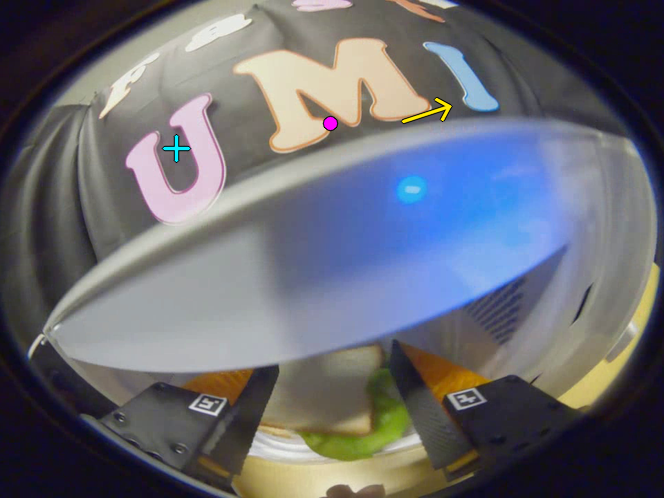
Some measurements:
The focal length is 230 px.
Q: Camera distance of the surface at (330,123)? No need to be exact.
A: 38 cm.
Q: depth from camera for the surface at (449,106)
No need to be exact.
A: 36 cm.
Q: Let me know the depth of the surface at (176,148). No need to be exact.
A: 36 cm.
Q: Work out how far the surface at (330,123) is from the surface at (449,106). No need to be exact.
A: 30 cm.
